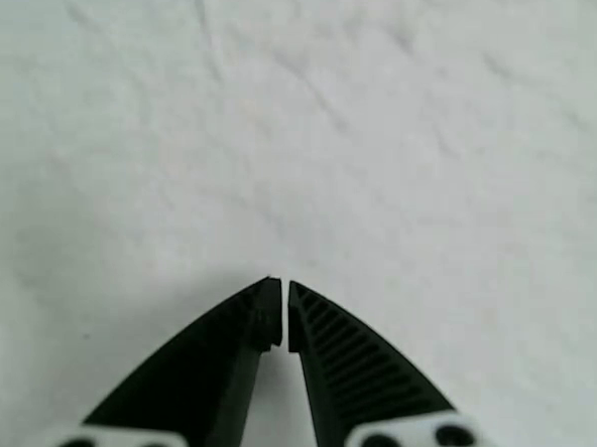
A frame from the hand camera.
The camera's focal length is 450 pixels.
**Question:** How far does the spot at [384, 229] lie from the point of view of this shot?
**Answer:** about 14.2 cm

**Question:** I want to know how far the spot at [316, 276] is from the camera.
**Answer:** about 14.4 cm

**Question:** Looking at this photo, what's the depth of the spot at [278, 68]?
**Answer:** about 15.6 cm

**Question:** Please estimate how far the spot at [384, 229] lies from the spot at [306, 194].
**Answer:** about 2.8 cm

**Question:** How far is the spot at [182, 277] from where the picture was taken?
**Answer:** about 15.0 cm

**Question:** Range to the spot at [426, 57]?
**Answer:** about 14.8 cm

**Question:** Give the depth of the spot at [306, 194] relative to the camera.
**Answer:** about 14.8 cm

